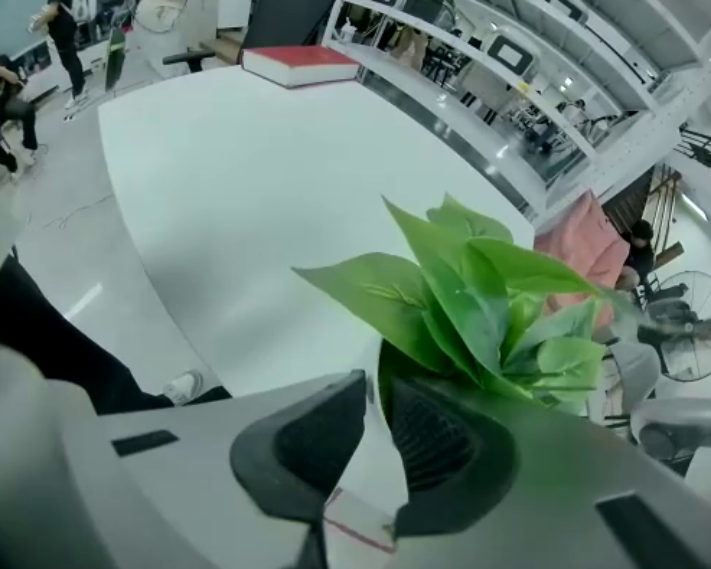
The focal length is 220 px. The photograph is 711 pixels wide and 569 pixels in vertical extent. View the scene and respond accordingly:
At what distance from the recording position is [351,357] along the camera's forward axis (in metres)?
0.191

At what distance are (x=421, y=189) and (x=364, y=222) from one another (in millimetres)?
147

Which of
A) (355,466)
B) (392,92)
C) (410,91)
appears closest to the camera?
(355,466)

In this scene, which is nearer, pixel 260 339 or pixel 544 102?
pixel 260 339

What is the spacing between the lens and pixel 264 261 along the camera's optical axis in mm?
202

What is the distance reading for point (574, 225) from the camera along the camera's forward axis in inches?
37.53

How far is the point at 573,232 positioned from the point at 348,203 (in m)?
1.535

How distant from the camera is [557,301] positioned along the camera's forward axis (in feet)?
3.181

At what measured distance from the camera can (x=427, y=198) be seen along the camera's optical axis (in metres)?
0.325

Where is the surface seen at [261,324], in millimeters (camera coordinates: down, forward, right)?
(35, 179, -80)

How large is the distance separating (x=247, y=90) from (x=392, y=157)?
0.327 m

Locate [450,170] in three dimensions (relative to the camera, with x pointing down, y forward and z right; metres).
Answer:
(-0.239, 0.394, 0.198)

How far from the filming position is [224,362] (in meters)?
0.158

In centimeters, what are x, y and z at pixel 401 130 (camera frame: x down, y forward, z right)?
(-34.0, 40.4, 9.7)

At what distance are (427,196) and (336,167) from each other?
0.153 metres

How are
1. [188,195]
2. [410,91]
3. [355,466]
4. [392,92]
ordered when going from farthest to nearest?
[392,92] → [410,91] → [188,195] → [355,466]

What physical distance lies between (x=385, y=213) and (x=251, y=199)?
16.8 centimetres

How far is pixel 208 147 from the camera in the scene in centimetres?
23.5

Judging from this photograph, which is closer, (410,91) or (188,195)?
(188,195)

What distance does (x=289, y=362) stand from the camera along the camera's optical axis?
0.573 feet

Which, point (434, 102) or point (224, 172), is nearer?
point (224, 172)

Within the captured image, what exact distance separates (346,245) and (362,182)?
11.8 centimetres

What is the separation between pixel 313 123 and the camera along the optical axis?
0.321 meters
